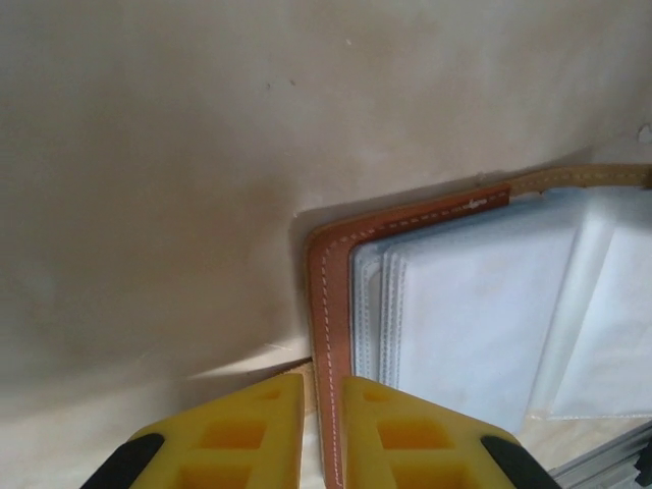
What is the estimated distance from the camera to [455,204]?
99 millimetres

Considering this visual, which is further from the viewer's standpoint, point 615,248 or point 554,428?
point 554,428

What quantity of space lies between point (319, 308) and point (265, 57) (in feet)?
0.184

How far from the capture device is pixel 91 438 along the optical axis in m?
0.095

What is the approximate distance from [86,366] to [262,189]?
0.054m

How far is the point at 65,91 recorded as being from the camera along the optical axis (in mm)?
62

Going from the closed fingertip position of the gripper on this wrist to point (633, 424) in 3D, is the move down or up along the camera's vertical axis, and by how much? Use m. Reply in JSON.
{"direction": "down", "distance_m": 0.075}

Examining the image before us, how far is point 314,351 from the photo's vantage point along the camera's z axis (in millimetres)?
104

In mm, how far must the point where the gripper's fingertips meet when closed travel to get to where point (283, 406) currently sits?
22

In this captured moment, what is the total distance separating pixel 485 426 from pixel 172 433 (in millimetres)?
52

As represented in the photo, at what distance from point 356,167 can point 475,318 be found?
0.182ft

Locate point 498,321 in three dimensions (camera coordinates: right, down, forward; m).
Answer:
(0.052, 0.021, 0.115)

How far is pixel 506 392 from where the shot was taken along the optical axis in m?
0.135

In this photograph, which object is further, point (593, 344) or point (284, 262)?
point (593, 344)

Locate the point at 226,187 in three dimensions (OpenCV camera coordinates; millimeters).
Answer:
(-18, -12, 79)

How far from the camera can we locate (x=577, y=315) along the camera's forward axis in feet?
0.427

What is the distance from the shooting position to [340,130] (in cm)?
8.3

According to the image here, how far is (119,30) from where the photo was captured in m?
0.061

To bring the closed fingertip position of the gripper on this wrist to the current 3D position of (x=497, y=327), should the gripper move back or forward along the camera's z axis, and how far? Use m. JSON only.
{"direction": "forward", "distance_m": 0.022}

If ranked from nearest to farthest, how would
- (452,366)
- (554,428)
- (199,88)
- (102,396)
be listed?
(199,88)
(102,396)
(452,366)
(554,428)

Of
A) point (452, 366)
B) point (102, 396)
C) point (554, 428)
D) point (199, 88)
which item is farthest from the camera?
point (554, 428)

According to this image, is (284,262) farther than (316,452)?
No

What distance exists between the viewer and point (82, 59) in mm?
61

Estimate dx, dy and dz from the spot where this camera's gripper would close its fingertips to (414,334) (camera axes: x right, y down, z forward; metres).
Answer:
(0.024, -0.012, 0.010)

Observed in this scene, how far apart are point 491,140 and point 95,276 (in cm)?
9.5

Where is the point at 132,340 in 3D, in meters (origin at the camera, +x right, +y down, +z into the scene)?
(-0.041, 0.020, 0.087)

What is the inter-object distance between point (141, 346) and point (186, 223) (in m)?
0.031
